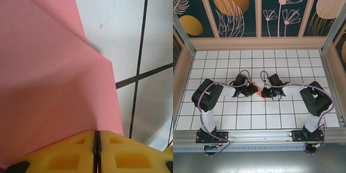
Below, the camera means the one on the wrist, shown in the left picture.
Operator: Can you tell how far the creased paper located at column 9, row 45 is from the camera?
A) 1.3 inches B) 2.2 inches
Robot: B)
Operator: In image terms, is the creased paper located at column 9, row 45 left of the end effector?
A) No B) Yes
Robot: B)
